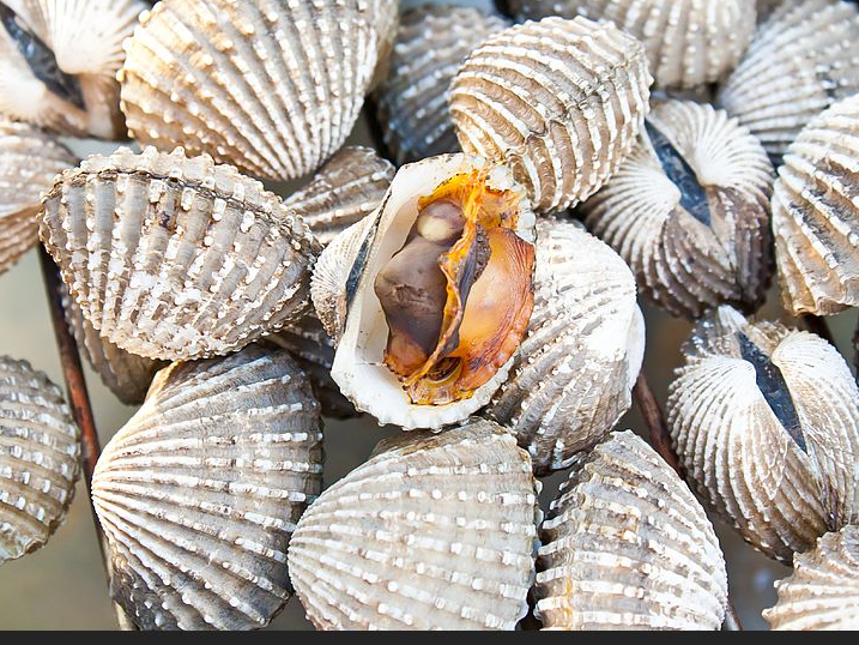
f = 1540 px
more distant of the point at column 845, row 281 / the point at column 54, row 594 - The point at column 54, row 594.
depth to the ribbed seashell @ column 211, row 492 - 205 mm.
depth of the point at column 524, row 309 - 206 mm.
